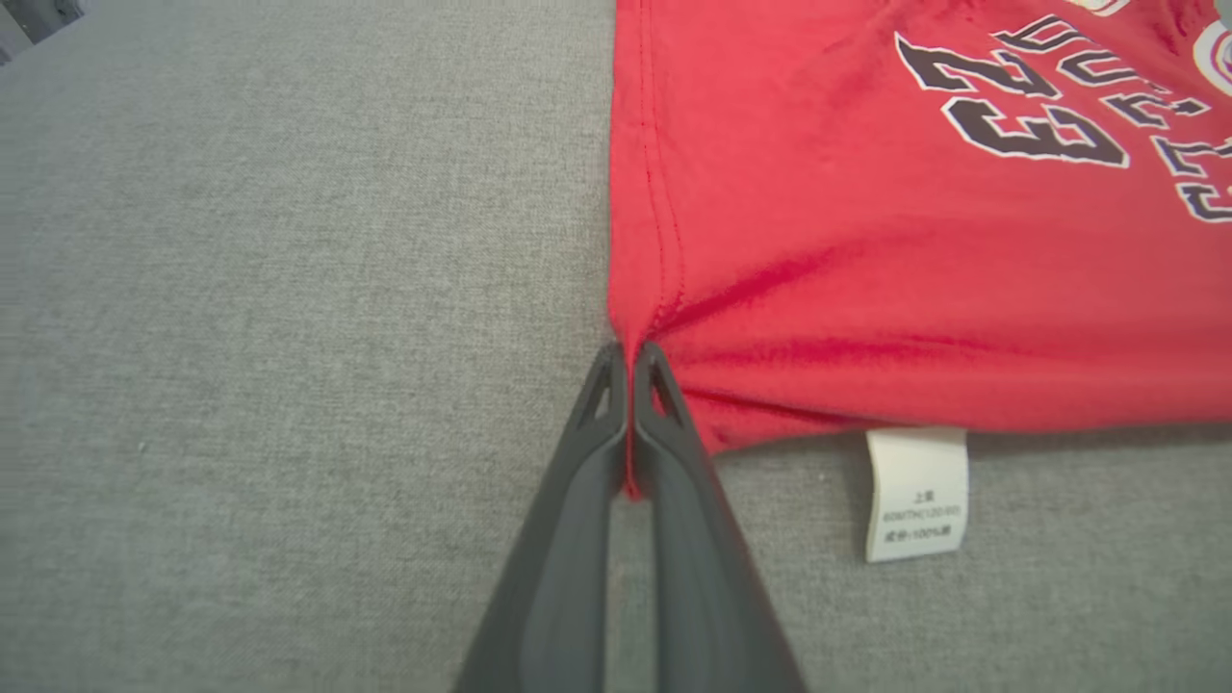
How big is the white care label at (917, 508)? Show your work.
Actual size: about 3.1 cm
Edges: (917, 428), (917, 556)
Size in the image = 556 - 428 = 128 px
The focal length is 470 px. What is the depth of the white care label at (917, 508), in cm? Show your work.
Depth = focal length * actual size / size in the image = 470 * 3.1 / 128 = 11.4 cm
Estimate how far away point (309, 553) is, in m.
0.103
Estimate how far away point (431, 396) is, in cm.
12.1
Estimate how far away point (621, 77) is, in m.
0.194
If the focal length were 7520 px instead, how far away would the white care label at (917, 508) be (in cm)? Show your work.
Depth = focal length * actual size / size in the image = 7520 * 3.1 / 128 = 182.1 cm
